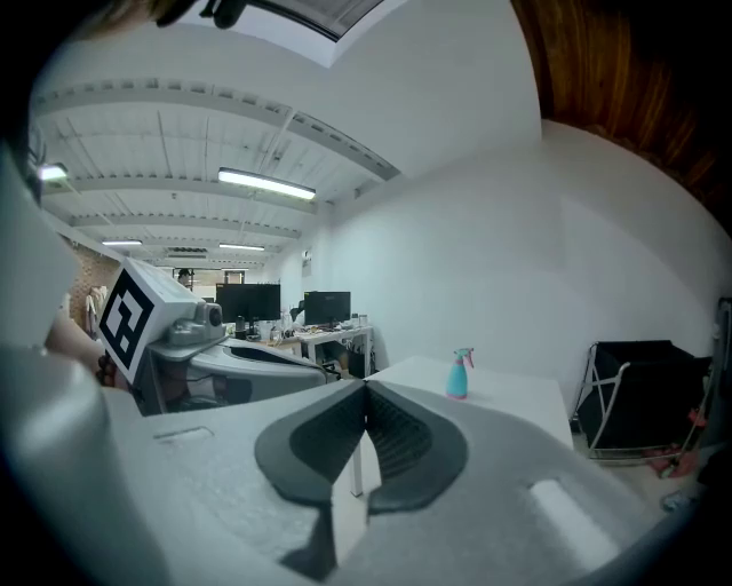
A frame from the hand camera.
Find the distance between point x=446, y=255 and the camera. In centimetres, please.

158.1 centimetres

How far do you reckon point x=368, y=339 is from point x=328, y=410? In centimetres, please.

211.5 centimetres

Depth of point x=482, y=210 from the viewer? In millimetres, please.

1301 millimetres

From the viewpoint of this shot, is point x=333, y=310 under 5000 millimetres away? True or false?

True

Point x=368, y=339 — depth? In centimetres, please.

212.4 centimetres

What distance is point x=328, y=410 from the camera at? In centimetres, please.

7.2 centimetres

